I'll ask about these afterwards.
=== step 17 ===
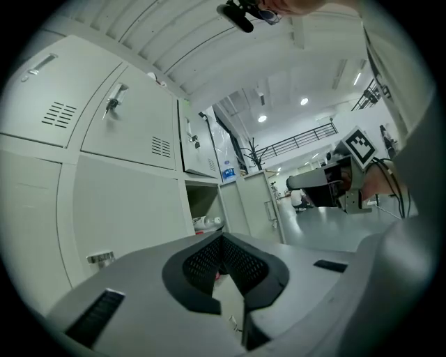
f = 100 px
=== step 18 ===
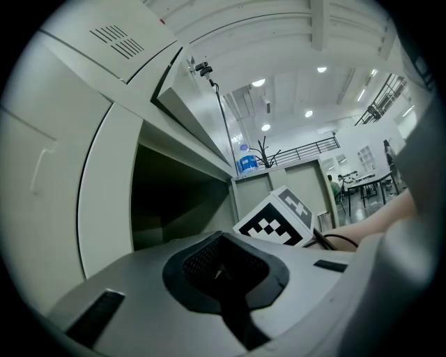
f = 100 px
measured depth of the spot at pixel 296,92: 2.99 m
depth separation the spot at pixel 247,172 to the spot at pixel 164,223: 0.07 m
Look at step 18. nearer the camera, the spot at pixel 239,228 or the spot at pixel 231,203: the spot at pixel 239,228
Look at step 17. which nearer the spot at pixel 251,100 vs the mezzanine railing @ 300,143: the spot at pixel 251,100
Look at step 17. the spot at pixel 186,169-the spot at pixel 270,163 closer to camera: the spot at pixel 186,169
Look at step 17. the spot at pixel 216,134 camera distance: 0.76 m
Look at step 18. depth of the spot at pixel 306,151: 4.77 m
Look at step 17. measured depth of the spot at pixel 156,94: 0.32 m
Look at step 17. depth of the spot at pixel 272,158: 5.59 m
